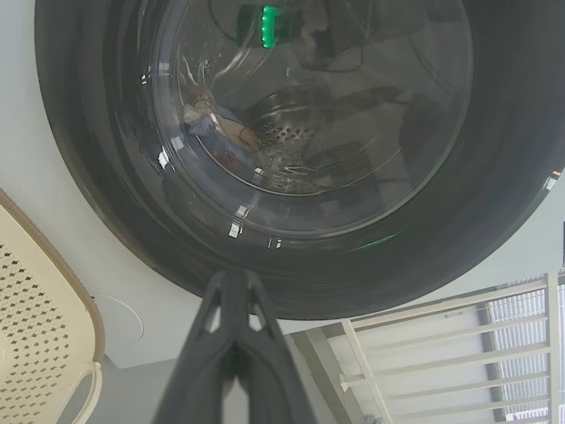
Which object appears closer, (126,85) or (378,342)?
(126,85)

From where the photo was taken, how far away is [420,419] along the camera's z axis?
220.4 centimetres

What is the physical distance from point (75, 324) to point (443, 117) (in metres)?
0.474

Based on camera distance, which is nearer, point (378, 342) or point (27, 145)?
point (27, 145)

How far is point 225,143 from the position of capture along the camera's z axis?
15.98 inches

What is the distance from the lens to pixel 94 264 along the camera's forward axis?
48.1 centimetres

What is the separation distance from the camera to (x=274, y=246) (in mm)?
428

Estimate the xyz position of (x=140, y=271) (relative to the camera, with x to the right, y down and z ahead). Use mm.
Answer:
(-189, 80, 483)

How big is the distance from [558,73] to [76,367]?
0.556 m

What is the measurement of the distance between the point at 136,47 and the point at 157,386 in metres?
0.626

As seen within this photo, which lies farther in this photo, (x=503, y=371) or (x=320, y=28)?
(x=503, y=371)

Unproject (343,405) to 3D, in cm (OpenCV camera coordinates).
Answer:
(31.3, 98.1, 185.1)

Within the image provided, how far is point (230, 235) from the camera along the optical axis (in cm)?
42.5

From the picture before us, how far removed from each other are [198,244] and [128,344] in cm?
26.8

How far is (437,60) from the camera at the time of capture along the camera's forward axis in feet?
1.153

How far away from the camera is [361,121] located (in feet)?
1.275

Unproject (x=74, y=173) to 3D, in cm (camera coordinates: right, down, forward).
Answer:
(-21.4, -4.0, 37.3)

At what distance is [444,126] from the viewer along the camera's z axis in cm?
36.9

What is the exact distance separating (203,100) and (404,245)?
0.259m

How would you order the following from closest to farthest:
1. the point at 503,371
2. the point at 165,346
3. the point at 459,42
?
the point at 459,42
the point at 165,346
the point at 503,371

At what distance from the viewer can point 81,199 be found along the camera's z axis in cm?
43.4

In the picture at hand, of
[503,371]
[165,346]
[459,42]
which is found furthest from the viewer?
[503,371]

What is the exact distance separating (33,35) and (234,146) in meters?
0.223
